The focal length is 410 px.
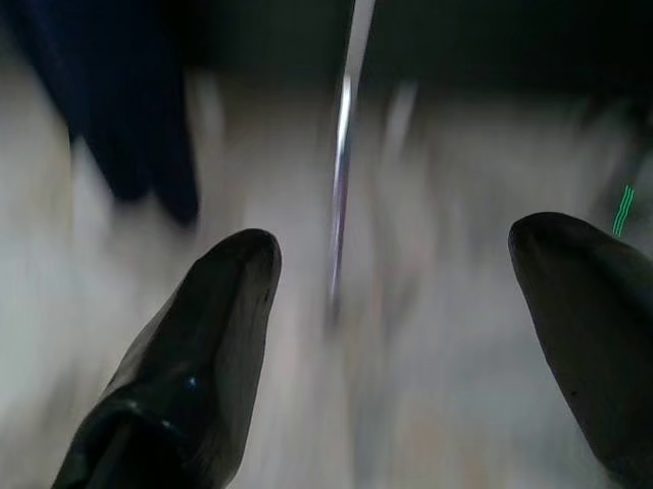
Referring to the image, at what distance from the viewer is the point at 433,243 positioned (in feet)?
2.664

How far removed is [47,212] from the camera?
30.66 inches

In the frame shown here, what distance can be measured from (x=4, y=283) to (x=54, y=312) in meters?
0.107

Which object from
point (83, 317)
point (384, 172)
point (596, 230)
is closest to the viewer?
point (596, 230)

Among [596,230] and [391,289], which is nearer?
[596,230]

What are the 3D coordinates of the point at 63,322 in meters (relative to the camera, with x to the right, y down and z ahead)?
(-0.457, 0.136, 0.716)

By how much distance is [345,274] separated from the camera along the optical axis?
30.51 inches

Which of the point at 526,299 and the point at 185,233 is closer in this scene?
the point at 526,299

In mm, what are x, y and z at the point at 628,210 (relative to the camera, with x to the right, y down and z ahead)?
(620, -69, 853)

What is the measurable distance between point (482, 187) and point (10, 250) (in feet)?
3.005

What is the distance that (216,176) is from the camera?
0.822m

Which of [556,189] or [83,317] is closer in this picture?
[83,317]

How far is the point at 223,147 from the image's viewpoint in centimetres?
84.8

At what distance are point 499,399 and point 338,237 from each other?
404 mm

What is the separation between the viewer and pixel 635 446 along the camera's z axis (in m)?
0.061

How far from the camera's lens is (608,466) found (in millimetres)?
67

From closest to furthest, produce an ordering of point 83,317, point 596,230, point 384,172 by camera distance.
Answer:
point 596,230 < point 83,317 < point 384,172

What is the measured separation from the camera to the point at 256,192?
32.03 inches

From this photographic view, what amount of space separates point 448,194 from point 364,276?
25.5 centimetres

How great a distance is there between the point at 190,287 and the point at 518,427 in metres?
0.808

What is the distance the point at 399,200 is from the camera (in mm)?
840

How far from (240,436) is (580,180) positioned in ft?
3.335

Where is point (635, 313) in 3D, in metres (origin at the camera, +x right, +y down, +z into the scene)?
(0.045, 0.010, 0.061)
